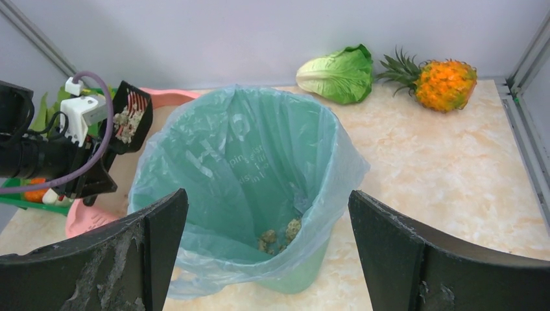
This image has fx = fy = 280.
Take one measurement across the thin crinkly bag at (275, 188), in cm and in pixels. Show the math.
Physical size: about 26.7 cm
Edges: (129, 197), (359, 184)
Size in the image = sqrt((359 - 129)^2 + (197 - 184)^2) = 230 px
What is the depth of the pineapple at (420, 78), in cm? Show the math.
Physical size: about 17.6 cm
Edges: (386, 70), (471, 92)
Size in the image = sqrt((471 - 386)^2 + (92 - 70)^2) = 88 px
Depth = focal length * physical size / size in the image = 280 * 17.6 / 88 = 56.0 cm
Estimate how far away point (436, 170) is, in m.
0.528
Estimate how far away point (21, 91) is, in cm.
33.4
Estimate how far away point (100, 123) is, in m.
0.431
